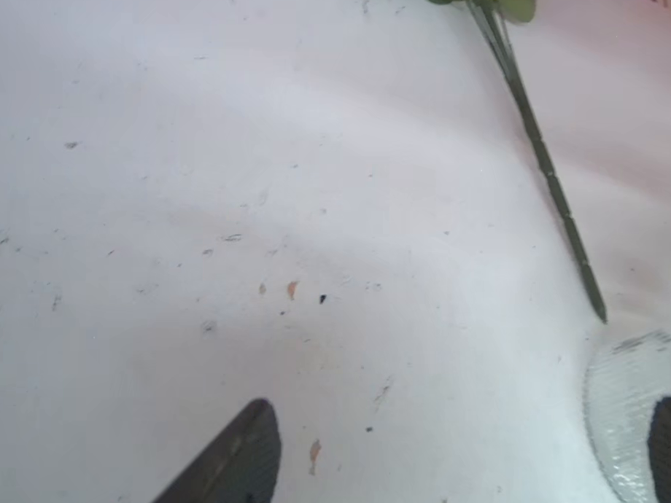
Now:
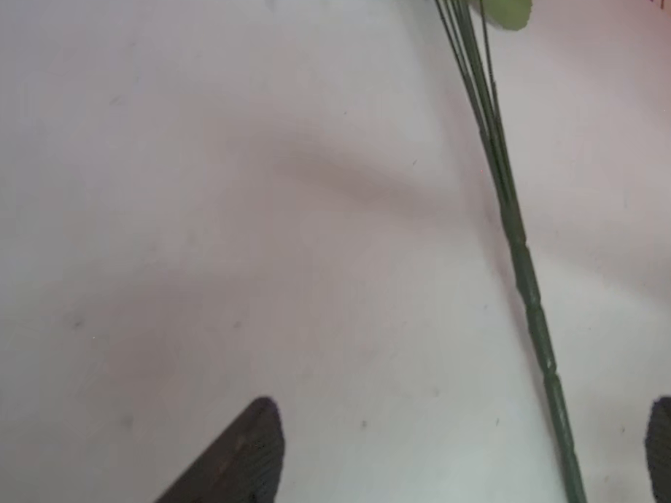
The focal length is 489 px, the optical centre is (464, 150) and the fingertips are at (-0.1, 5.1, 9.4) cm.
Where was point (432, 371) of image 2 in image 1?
[484, 211]
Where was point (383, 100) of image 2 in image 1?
[440, 68]
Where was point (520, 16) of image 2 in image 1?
[528, 11]
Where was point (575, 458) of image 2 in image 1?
[591, 270]
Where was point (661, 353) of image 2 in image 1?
[667, 230]
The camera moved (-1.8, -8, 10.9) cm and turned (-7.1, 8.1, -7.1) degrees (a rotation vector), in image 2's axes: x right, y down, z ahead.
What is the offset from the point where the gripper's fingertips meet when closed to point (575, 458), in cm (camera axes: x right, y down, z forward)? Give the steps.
Match in image 1: (591, 270)
Lens distortion: small
With the camera's turn undone = (591, 270) rotated by (7.1, -8.1, 7.1) degrees = (506, 215)
Parallax in y = 215 − 458 = -243 px
Pixels from centre = 215 − 150 = 65 px
Depth = (focal length × move down − pixels from centre × move ahead) / parallax = (489 × (-8) − 65 × 10.9) / (-243) = (-3912 − 708.5) / (-243) = -4620.5 / (-243) = 19.0 cm
Right of the camera ≈ 4.3 cm
Down from the camera ≈ 11.2 cm
From the fingertips = (right, down, depth) − fingertips = (4.3, 11.2, 19.0) − (-0.1, 5.1, 9.4) = (4.4, 6.1, 9.6) cm
Would the fingertips close on that exact spot? no
